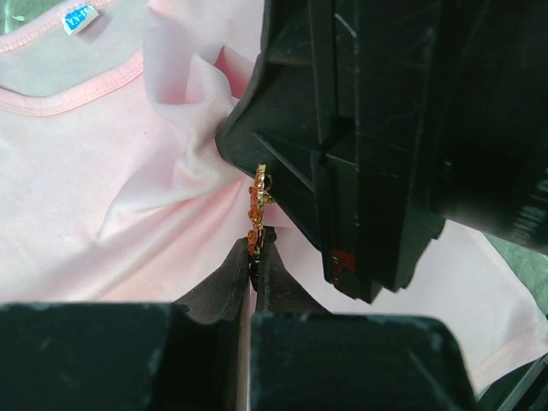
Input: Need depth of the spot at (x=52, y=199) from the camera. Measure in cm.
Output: 23.7 centimetres
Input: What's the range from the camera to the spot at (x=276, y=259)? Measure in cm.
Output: 11.6 centimetres
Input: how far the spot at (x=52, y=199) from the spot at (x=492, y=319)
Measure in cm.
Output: 34.0 centimetres
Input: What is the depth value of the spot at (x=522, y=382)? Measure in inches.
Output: 10.4 inches
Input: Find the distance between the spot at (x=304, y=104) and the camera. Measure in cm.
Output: 9.3 centimetres
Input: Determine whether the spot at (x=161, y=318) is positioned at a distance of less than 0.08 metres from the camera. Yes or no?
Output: Yes
